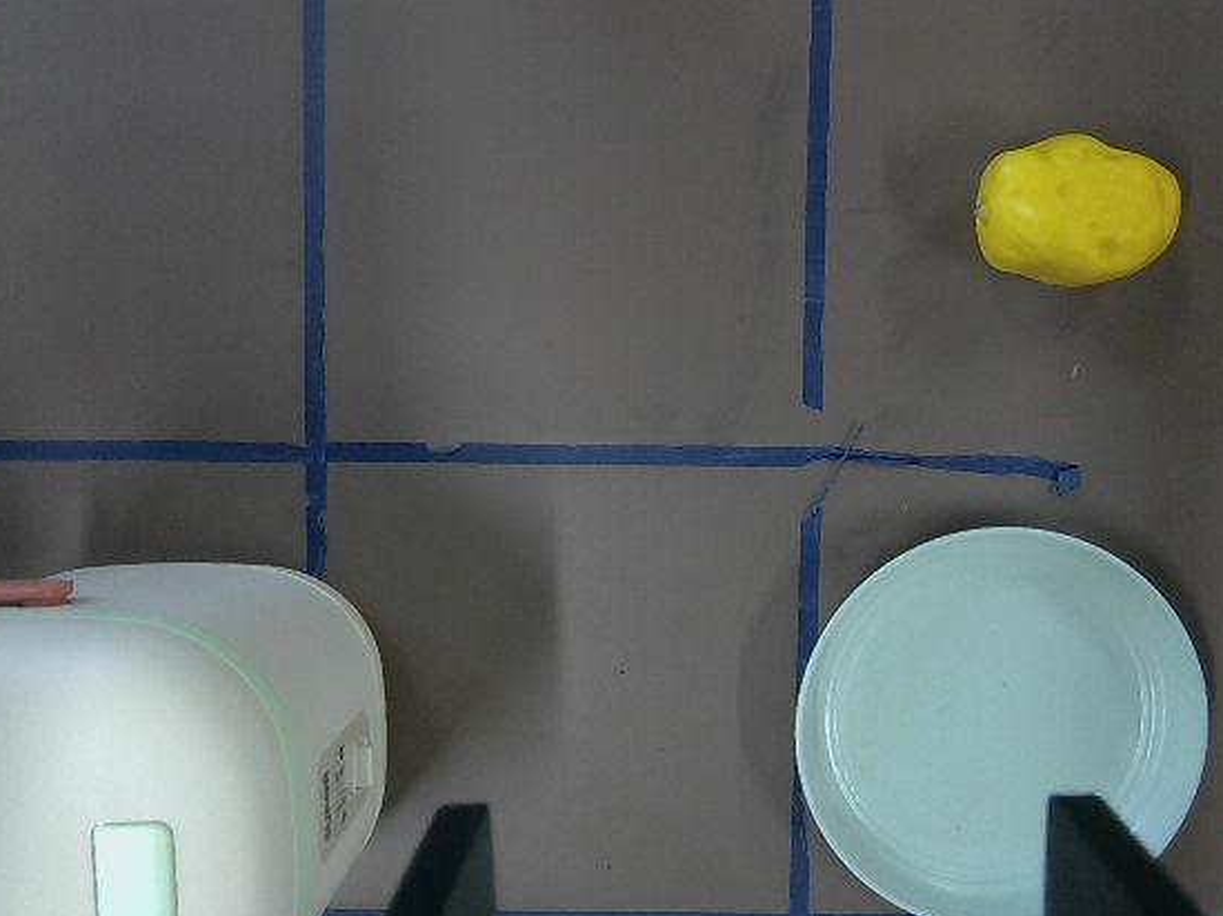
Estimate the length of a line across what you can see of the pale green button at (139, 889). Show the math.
True span ≈ 2.5 cm
Endpoints: (96, 889), (174, 889)
Span in pixels = 174 - 96 = 78 px
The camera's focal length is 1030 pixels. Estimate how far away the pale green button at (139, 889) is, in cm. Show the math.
Depth = focal length × true span / span in pixels = 1030 × 2.5 / 78 = 33.0 cm
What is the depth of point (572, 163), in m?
0.500
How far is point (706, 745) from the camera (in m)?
0.521
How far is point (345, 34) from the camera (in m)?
0.494
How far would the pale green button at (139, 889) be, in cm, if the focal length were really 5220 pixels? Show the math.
Depth = focal length × true span / span in pixels = 5220 × 2.5 / 78 = 167.3 cm
